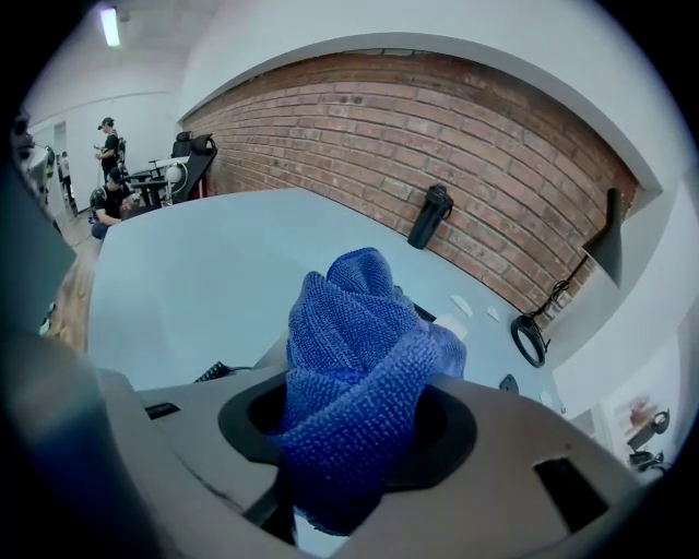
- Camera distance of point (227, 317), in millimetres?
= 181
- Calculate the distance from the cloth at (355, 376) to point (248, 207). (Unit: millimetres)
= 554
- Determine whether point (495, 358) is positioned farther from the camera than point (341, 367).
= yes
